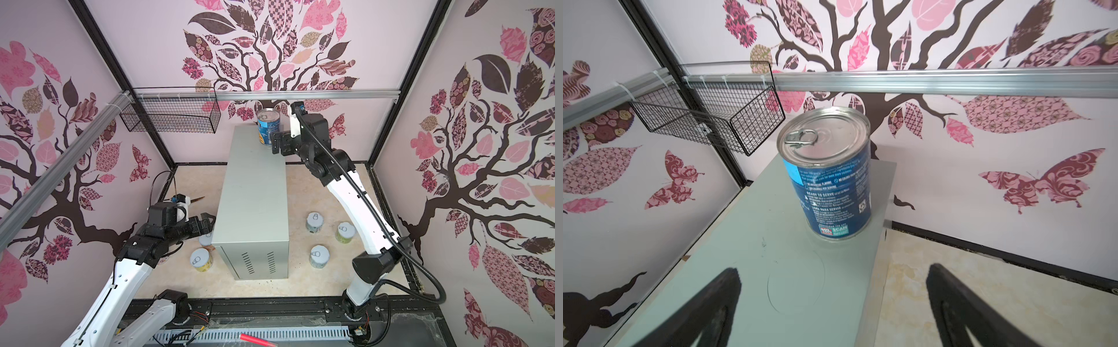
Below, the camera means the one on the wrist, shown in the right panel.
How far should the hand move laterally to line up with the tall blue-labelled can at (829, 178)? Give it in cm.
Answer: Left 0.1 cm
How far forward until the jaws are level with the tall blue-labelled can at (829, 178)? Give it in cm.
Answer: 7.3 cm
